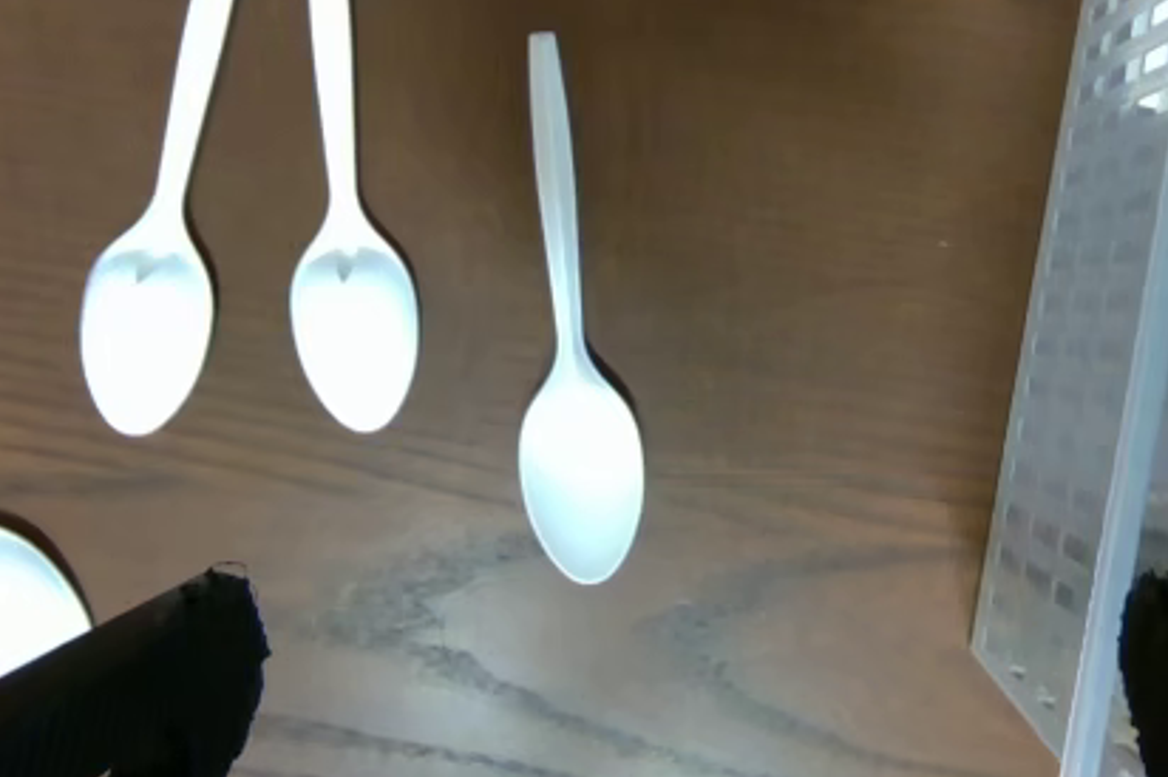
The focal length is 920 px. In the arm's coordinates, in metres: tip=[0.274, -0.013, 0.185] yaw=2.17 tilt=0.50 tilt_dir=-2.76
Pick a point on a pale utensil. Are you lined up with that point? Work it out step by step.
Pale utensil: at (148, 296)
Spot straight below the gripper: (607, 425)
Gap right in the picture ≈ -0.137 m
Gap up in the picture ≈ 0.038 m
Picture right, in the arm's axes = (cos(yaw), sin(yaw)) = (cos(2.17), sin(2.17)) = (-0.564, 0.826)
Picture up, in the arm's axes = (-sin(yaw), cos(yaw)) = (-0.826, -0.564)
Move = gap right × picture right + gap up × picture up = -0.137 × (-0.564, 0.826) + 0.038 × (-0.826, -0.564) = (0.046, -0.135) m
Target = tip + move = (0.274, -0.013) + (0.046, -0.135) = (0.320, -0.148) m
Length of the move = √(0.046² + (-0.135)²) = 0.143 m
Lined up (within 0.02 m)? 0.143 ≥ 0.02, so no
